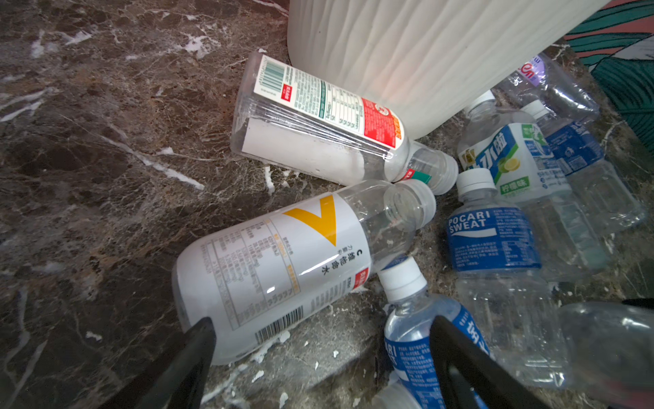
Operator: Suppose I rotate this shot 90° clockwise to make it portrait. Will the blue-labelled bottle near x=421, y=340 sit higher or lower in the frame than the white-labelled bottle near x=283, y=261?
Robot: lower
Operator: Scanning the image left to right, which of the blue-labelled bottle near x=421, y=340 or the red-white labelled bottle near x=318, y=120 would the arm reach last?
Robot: the blue-labelled bottle
